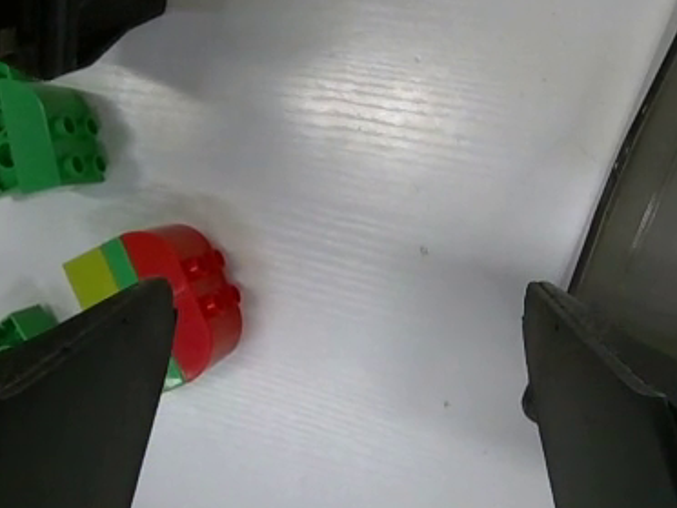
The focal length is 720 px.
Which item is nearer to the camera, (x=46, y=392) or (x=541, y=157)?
(x=46, y=392)

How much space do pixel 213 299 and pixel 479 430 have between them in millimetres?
117

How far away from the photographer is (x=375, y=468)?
0.301 m

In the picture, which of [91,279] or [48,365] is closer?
[48,365]

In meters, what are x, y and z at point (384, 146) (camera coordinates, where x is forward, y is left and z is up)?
(0.280, -0.018, 0.043)

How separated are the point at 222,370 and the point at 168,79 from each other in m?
0.126

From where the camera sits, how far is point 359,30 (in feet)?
0.906

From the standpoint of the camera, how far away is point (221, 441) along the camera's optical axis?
1.044 feet

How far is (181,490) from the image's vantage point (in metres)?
0.327

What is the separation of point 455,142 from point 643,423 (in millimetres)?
200

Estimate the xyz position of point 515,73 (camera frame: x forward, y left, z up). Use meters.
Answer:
(0.263, -0.067, 0.068)

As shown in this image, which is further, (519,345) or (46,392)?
(519,345)

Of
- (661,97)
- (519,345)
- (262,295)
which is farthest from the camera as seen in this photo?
(262,295)

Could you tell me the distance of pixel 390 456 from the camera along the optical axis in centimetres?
29.9

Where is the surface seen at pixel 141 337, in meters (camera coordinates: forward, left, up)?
(0.135, 0.036, -0.015)

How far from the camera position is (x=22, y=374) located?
0.316ft

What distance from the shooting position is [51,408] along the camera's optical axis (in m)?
0.100

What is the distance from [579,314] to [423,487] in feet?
0.644

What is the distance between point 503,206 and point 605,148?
0.043 m

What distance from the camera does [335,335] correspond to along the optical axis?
29.7 centimetres

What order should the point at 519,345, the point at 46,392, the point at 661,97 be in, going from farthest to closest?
1. the point at 519,345
2. the point at 661,97
3. the point at 46,392

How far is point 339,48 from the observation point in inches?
10.99

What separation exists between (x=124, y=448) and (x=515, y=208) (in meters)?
0.184
